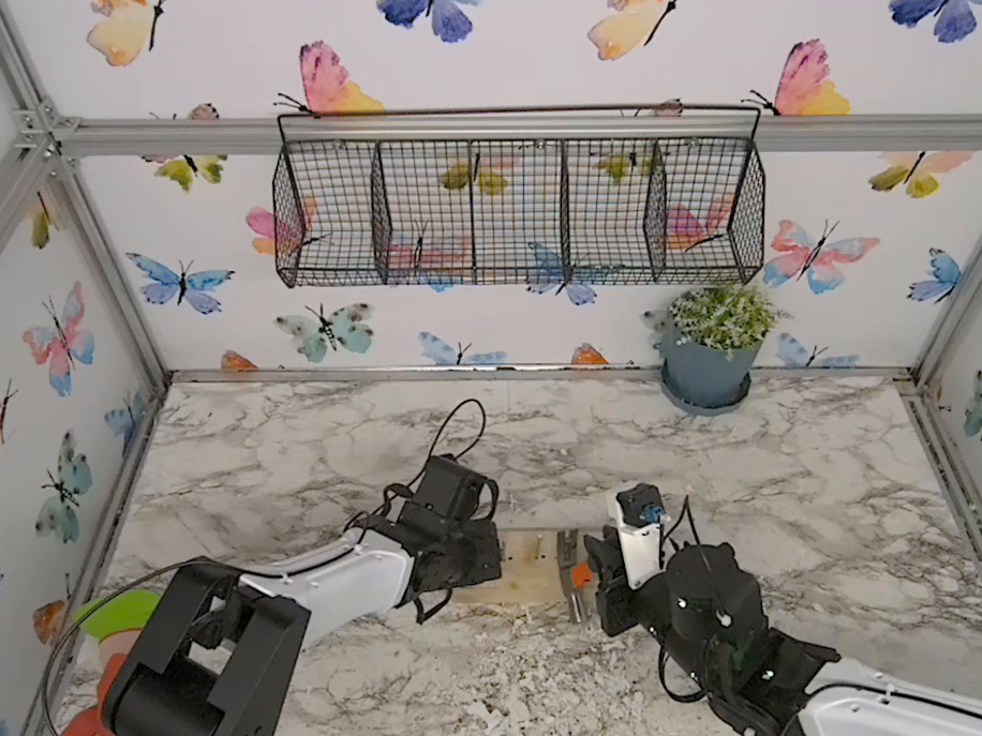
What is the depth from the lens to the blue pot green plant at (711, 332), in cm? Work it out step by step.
Opposite edges: (664, 311), (758, 352)
Actual span ≈ 14.0 cm
Span in pixels = √((758 − 664)² + (352 − 311)²) = 103 px
Focal length ≈ 810 px
Distance from the camera = focal length × actual span / span in pixels = 810 × 14.0 / 103 = 110.1 cm
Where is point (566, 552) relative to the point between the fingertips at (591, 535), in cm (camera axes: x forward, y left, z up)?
12.7, 1.5, -3.3
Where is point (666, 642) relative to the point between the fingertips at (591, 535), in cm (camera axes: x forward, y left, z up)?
-13.0, -5.1, -7.9
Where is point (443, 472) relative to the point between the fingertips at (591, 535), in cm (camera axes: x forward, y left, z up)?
-5.2, 14.8, 6.5
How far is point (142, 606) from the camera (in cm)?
100.3
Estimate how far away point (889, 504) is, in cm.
108.2
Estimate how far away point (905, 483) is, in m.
1.11
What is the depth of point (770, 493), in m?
1.10
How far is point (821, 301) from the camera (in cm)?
116.7
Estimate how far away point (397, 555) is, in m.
0.68
